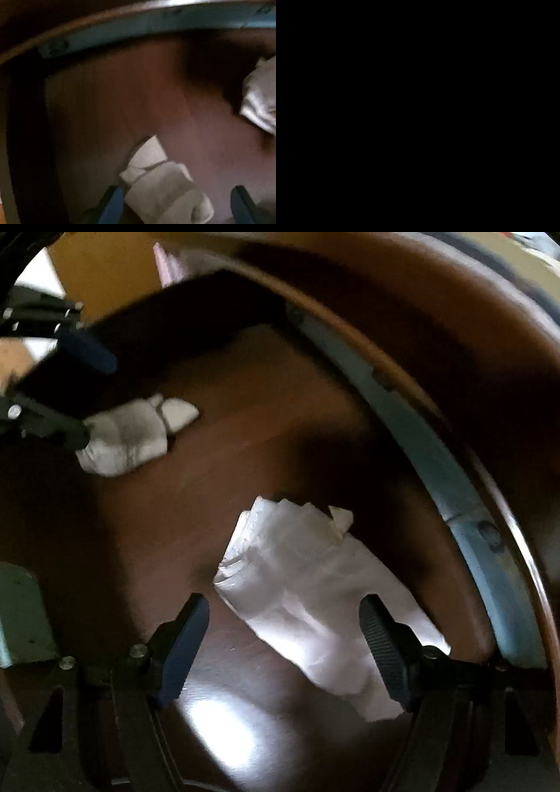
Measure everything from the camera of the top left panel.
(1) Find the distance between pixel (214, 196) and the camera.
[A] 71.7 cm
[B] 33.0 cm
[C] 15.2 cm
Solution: C
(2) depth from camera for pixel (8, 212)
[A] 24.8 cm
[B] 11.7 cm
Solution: B
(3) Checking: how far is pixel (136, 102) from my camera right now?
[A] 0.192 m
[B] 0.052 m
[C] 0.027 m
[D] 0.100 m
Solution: A
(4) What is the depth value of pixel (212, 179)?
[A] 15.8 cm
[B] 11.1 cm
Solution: A
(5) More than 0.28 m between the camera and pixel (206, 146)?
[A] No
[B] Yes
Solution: A
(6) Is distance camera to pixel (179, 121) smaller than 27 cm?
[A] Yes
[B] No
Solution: A
